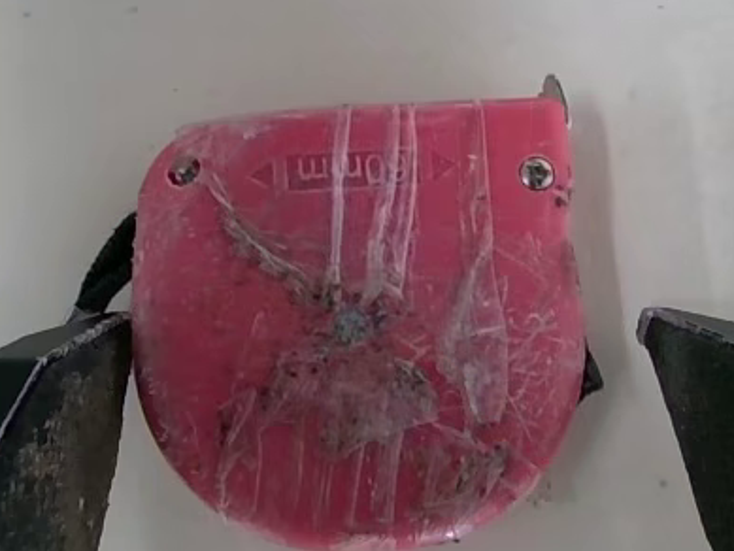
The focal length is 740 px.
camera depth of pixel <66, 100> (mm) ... 117
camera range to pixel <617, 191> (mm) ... 114
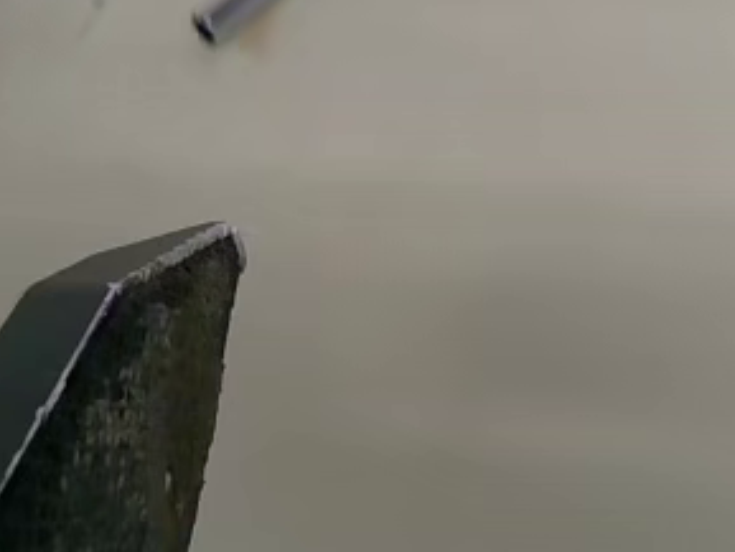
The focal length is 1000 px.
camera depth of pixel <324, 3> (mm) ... 239
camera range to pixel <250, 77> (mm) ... 226
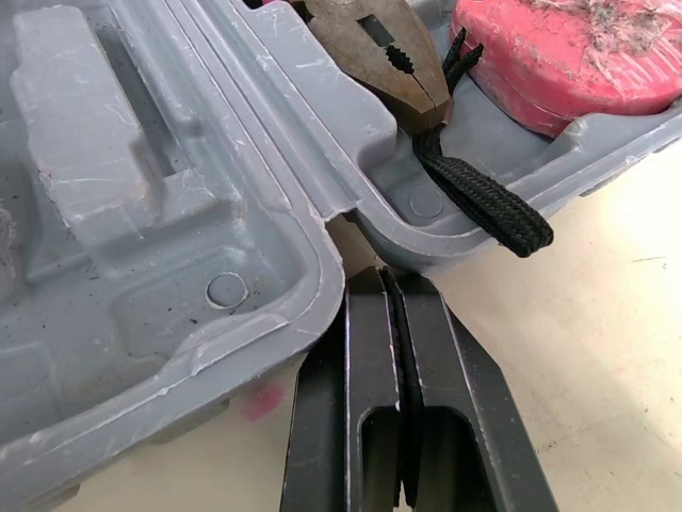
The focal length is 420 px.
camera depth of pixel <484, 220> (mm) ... 79
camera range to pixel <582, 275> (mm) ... 117
